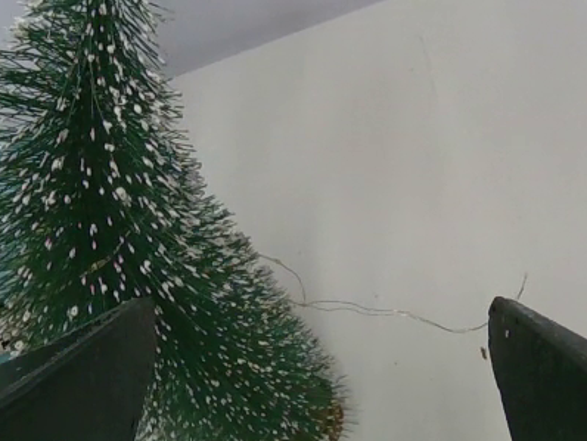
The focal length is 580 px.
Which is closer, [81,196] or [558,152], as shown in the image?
[81,196]

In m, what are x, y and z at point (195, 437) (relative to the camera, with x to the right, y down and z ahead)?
(-0.044, 0.097, 0.256)

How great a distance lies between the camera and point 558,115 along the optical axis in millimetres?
513

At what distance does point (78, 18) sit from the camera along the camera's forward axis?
137mm

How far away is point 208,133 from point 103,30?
56.9cm

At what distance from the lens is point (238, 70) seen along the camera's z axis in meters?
0.75

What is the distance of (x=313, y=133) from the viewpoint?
0.63 metres

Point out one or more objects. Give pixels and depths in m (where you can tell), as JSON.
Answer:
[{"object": "thin wire", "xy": [391, 313]}, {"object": "tree", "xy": [95, 214], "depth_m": 0.164}]

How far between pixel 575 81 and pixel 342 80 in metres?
0.25

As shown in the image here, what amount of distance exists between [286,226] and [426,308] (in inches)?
6.72

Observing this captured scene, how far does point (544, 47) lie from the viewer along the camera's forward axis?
1.850ft

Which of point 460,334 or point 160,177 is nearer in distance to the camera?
point 160,177

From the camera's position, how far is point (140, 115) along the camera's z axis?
0.493 feet

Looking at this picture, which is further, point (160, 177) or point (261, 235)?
point (261, 235)

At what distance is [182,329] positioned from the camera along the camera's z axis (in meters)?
0.20

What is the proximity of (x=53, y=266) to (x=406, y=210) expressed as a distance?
1.283 ft

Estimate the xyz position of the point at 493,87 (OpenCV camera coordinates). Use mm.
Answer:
(196, -130, 562)

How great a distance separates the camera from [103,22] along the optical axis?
0.14m
